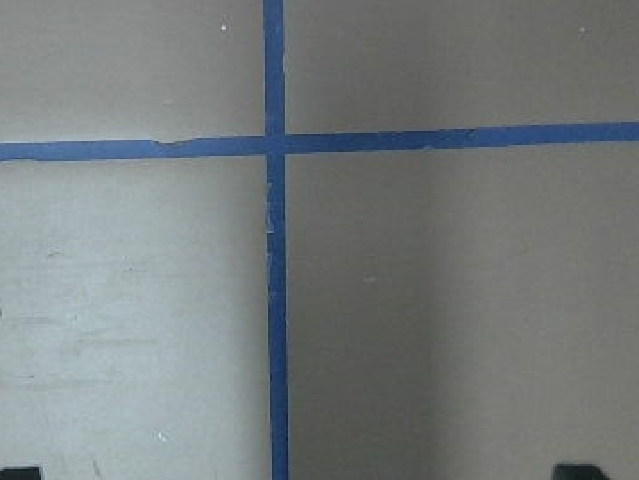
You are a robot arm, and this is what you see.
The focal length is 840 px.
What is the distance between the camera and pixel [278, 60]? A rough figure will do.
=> It's about 422 mm away.
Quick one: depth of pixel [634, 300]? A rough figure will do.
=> It's about 463 mm away.
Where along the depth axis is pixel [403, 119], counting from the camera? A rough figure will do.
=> About 433 mm.
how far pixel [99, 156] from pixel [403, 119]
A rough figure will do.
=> 156 mm or so.
